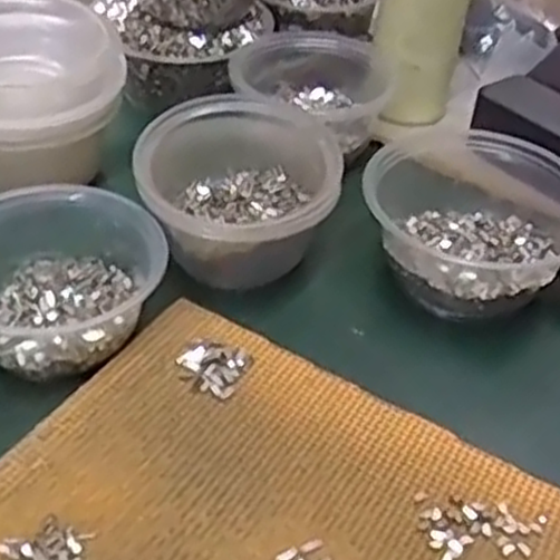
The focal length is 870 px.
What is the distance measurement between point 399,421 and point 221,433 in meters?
0.089

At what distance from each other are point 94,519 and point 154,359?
0.094 m

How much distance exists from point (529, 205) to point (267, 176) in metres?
0.185

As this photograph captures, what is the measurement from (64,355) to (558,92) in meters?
0.394

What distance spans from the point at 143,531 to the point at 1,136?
27.5 centimetres

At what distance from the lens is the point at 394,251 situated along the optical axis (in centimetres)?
49.9

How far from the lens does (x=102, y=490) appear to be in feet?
1.323

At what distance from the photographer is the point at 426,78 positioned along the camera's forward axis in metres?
0.623

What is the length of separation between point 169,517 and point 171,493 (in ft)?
0.039

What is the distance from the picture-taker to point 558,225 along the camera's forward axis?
0.574 metres

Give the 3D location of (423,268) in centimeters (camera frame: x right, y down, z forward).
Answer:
(8.2, -0.7, 49.2)

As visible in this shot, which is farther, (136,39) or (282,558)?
(136,39)

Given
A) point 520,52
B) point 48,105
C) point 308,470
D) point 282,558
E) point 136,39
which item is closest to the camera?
point 282,558

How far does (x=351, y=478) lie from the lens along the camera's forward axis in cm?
41.1

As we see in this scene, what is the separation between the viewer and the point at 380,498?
0.403 metres

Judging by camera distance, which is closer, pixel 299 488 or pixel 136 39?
pixel 299 488

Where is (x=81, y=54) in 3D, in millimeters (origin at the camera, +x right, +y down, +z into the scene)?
(-128, -146, 560)

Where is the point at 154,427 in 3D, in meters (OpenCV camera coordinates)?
(-0.060, 0.071, 0.428)

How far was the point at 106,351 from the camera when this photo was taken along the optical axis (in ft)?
1.475

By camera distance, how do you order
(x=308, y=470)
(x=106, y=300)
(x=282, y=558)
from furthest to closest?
(x=106, y=300), (x=308, y=470), (x=282, y=558)

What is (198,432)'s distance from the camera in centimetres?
42.7

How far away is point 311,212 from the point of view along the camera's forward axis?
480mm

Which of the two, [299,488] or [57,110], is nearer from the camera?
[299,488]
